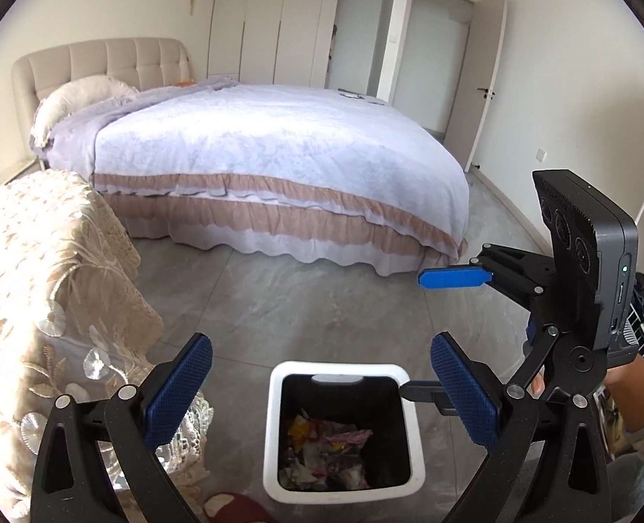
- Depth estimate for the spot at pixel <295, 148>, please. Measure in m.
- 0.70 m.
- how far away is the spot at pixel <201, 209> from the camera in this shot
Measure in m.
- 0.84 m.
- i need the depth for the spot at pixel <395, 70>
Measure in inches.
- 96 in.
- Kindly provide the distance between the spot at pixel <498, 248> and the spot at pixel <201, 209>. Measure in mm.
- 876 mm.
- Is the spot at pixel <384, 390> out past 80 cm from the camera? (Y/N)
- N.
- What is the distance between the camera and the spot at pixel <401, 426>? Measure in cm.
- 32 cm.
